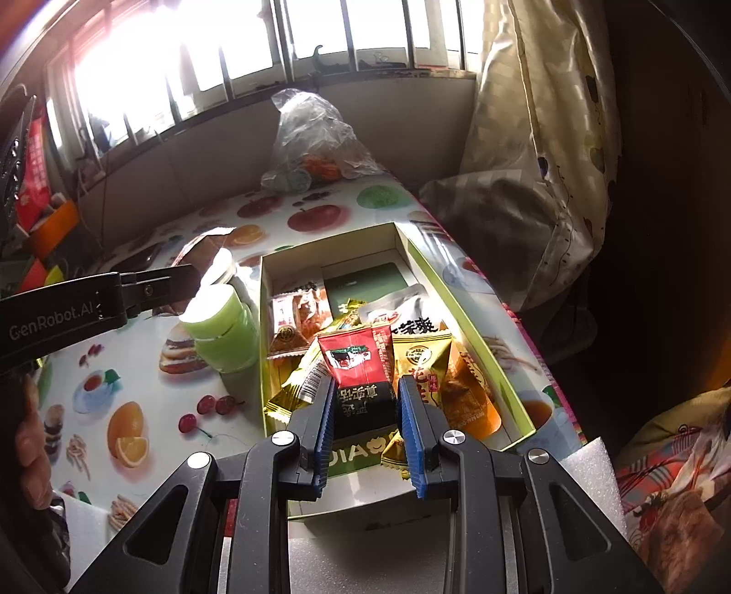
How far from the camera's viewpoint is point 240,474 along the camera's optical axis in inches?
2.50

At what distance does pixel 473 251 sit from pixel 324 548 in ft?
1.890

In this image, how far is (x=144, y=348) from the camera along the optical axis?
25.9 centimetres

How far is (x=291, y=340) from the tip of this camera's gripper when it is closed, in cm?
9.4

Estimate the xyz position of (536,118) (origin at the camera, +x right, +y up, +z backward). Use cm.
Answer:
(32.3, 36.1, -36.1)

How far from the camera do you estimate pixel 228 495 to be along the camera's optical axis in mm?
60

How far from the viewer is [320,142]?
415 mm

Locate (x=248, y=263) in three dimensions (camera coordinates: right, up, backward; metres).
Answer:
(-0.150, 0.062, -0.340)

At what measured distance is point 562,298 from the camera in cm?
52.2

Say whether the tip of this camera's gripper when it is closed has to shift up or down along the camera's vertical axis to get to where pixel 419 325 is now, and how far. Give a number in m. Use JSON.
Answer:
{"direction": "up", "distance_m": 0.027}

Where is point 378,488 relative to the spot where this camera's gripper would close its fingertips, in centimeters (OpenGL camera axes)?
(0.8, -7.2, -1.9)

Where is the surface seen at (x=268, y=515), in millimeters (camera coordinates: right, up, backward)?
(-21, -44, -47)

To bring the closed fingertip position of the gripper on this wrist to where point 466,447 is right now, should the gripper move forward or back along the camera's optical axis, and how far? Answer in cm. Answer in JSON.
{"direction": "back", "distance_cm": 5.8}

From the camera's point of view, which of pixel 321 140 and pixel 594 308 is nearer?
pixel 321 140

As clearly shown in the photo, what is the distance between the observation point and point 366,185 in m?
0.462

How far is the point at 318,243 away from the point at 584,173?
50.9 cm

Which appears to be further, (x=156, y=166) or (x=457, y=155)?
(x=457, y=155)

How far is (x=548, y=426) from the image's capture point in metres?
0.154

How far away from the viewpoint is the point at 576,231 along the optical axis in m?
0.414

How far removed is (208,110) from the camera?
0.438 m

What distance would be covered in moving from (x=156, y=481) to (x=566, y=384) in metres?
0.817

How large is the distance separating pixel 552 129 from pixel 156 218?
91.2cm

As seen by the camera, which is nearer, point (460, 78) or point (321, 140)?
point (321, 140)

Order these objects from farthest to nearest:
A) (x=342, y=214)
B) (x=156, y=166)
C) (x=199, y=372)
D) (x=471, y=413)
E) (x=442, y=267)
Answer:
(x=156, y=166), (x=342, y=214), (x=442, y=267), (x=199, y=372), (x=471, y=413)

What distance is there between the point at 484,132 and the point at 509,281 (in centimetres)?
35.6

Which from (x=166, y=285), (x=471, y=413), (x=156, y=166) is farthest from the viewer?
(x=156, y=166)

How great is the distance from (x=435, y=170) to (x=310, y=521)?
73.3 cm
